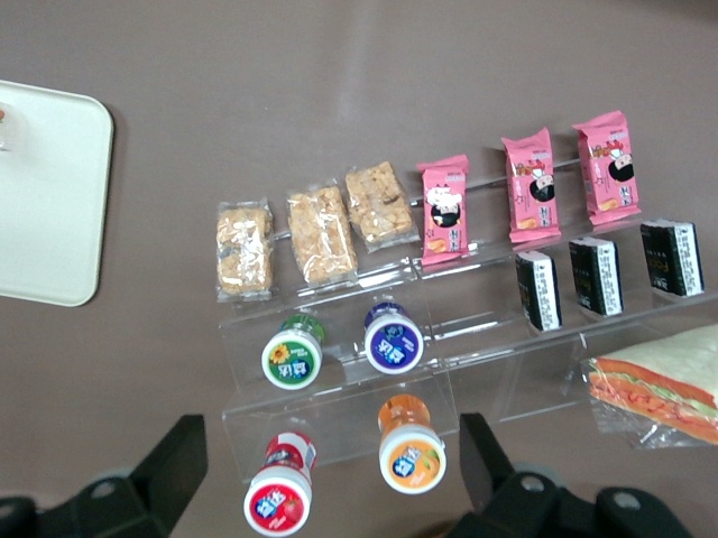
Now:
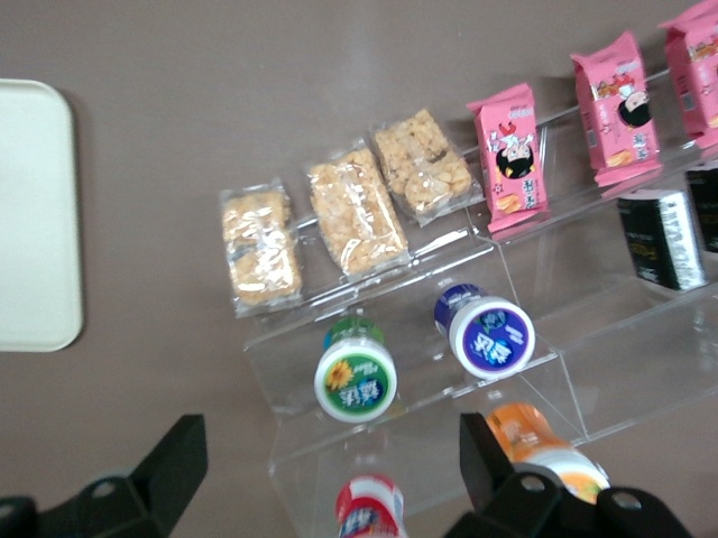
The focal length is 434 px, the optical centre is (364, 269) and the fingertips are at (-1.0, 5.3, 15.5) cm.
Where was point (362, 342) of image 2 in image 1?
[299, 333]
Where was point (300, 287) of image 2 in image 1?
[269, 286]
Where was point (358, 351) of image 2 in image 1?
[295, 339]
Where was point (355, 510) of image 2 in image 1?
[277, 451]
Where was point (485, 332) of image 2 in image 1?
[387, 339]
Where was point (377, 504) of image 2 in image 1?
[294, 450]
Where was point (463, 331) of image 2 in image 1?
[372, 336]
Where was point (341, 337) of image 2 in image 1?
[289, 328]
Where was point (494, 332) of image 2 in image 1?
[393, 340]
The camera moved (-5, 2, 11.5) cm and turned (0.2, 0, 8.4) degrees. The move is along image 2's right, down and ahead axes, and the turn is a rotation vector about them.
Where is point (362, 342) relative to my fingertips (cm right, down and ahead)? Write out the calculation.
Same point in image 1: (299, 333)
Lens distortion: small
With the camera's turn undone = (299, 333) rotated by (-0.2, 0, -8.4) degrees = (309, 343)
Disparity in x = 309 − 362 = -53 px
Pixels from centre = 309 − 364 = -55 px
Depth = (focal length × move right − pixels from centre × move ahead) ÷ disparity = (434 × (-5) − (-55) × 11.5) ÷ (-53) = (-2170 − (-632.5)) ÷ (-53) = -1537.5 ÷ (-53) = 29.0 cm
Right of the camera = (x − centre x) × depth ÷ focal length = (362 − 364) × 29.0 ÷ 434 = -0.1 cm
Down from the camera = (y − centre y) × depth ÷ focal length = (342 − 269) × 29.0 ÷ 434 = 4.9 cm
From the fingertips = (right, down, depth) − fingertips = (-0.1, 4.9, 29.0) − (-1.0, 5.3, 15.5) = (0.9, -0.4, 13.5) cm
Between the fingers? no
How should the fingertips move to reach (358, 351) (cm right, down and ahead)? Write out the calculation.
Same point in image 1: (295, 339)
Lens distortion: small
With the camera's turn undone = (295, 339) rotated by (-0.2, 0, -8.4) degrees = (306, 350)
Disparity in x = 306 − 358 = -52 px
Pixels from centre = 306 − 364 = -58 px
Depth = (focal length × move right − pixels from centre × move ahead) ÷ disparity = (434 × (-5) − (-58) × 11.5) ÷ (-52) = (-2170 − (-667)) ÷ (-52) = -1503 ÷ (-52) = 28.9 cm
Right of the camera = (x − centre x) × depth ÷ focal length = (358 − 364) × 28.9 ÷ 434 = -0.4 cm
Down from the camera = (y − centre y) × depth ÷ focal length = (351 − 269) × 28.9 ÷ 434 = 5.5 cm
From the fingertips = (right, down, depth) − fingertips = (-0.4, 5.5, 28.9) − (-1.0, 5.3, 15.5) = (0.6, 0.2, 13.4) cm
Between the fingers? no
